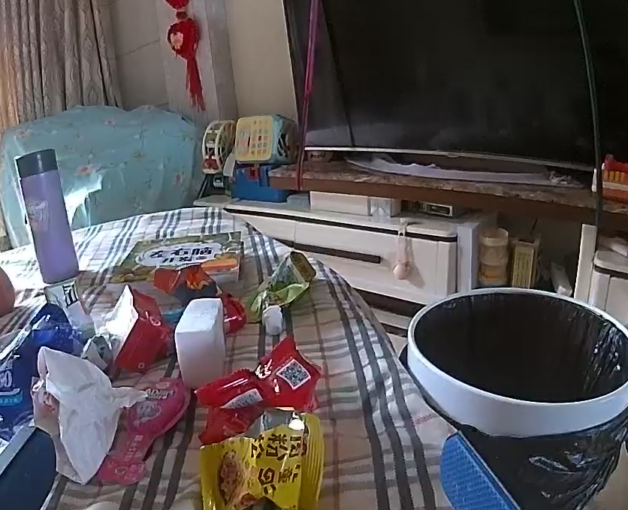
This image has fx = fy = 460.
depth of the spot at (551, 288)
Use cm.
The camera sees the spot at (551, 288) at a depth of 125.6 centimetres.
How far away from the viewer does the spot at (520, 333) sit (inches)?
The distance between the lens and the spot at (520, 333) is 16.4 inches.
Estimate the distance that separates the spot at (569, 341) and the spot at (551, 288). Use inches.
Straight-line distance, the spot at (569, 341) to the spot at (551, 288): 38.9 inches.
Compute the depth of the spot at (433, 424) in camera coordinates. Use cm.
The depth of the spot at (433, 424) is 27.5 centimetres.
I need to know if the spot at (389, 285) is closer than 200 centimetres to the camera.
Yes
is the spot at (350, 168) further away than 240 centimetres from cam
No
